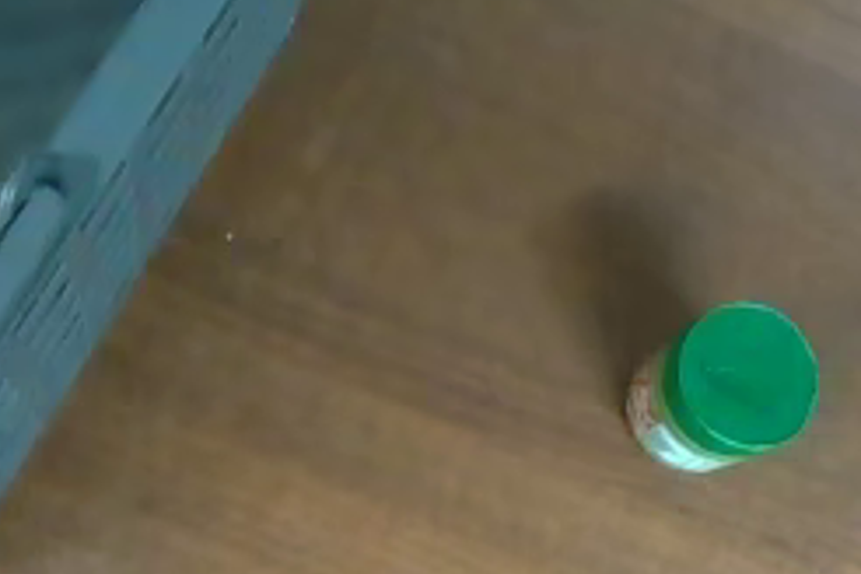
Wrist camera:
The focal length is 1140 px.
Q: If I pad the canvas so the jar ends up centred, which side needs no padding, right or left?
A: Left.
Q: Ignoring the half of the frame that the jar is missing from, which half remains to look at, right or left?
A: Right.
